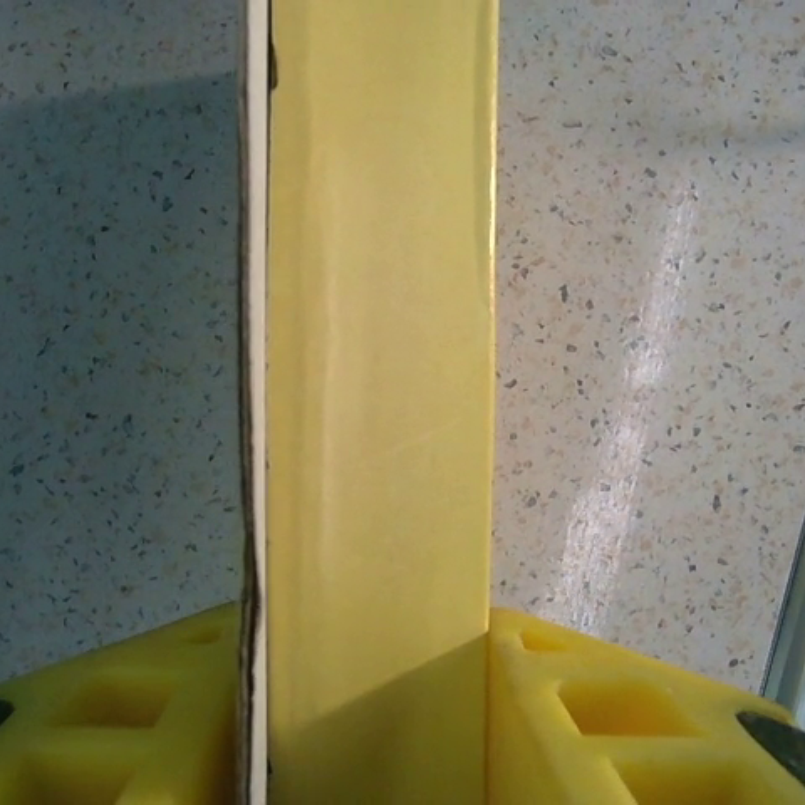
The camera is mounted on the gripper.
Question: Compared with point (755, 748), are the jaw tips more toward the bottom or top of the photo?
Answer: top

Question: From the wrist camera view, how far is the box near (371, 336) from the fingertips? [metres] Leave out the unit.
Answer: 0.046

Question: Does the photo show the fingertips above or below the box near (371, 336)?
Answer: below

